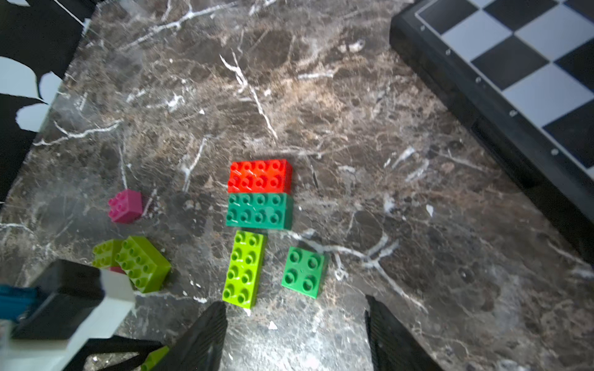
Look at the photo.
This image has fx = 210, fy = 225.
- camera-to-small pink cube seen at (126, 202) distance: 26.9 cm
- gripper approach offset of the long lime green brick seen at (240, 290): 7.4 cm
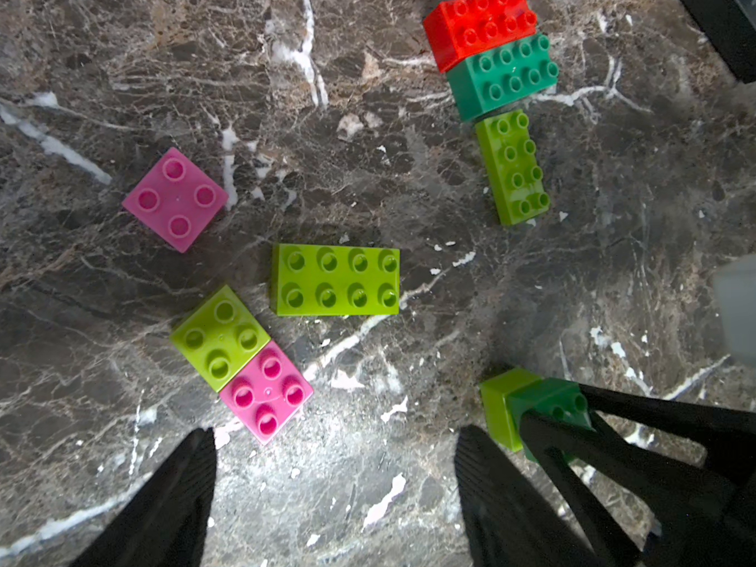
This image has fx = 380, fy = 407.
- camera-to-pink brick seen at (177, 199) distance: 16.3 cm
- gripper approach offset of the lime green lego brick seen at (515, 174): 15.7 cm
